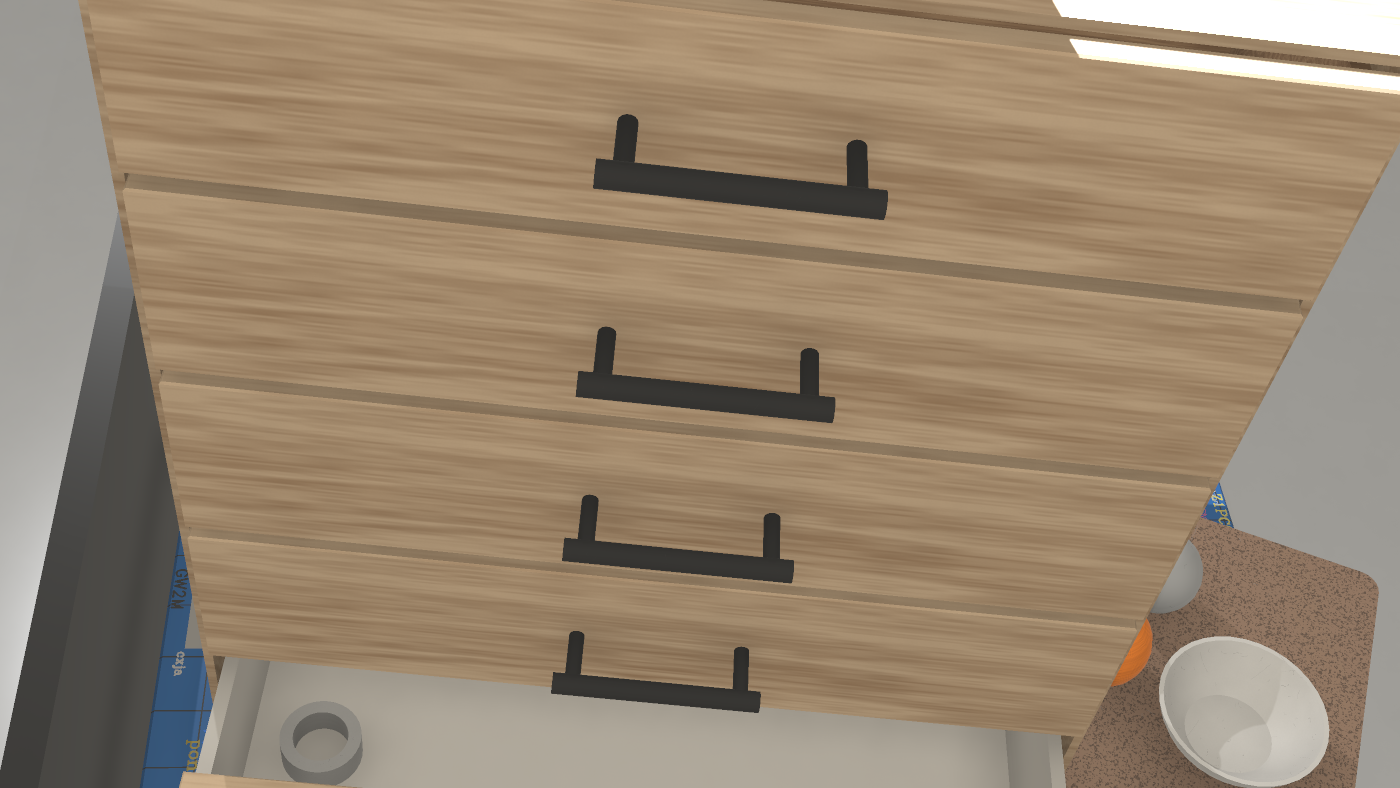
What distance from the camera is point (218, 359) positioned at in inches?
30.53

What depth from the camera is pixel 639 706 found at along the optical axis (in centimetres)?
109.7

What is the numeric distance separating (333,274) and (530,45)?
0.150 metres

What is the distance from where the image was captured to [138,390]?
1.127 meters

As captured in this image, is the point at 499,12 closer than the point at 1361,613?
Yes

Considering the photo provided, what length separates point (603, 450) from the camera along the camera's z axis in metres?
0.811

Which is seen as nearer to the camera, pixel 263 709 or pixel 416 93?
pixel 416 93

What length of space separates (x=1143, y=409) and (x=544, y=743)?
46.2cm

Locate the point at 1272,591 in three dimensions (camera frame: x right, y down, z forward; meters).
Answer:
(0.392, 0.135, 1.218)

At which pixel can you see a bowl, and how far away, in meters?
(1243, 712), 1.147 meters

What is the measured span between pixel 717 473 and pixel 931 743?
0.361 m

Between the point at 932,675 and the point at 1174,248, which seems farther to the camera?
the point at 932,675

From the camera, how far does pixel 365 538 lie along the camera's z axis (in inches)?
34.28

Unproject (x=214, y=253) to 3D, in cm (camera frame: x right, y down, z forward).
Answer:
(-19.8, -5.7, 72.6)

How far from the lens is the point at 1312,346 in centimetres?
231.1

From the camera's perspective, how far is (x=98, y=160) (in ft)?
7.531

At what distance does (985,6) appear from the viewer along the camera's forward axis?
633mm

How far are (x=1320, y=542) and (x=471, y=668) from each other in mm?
1426
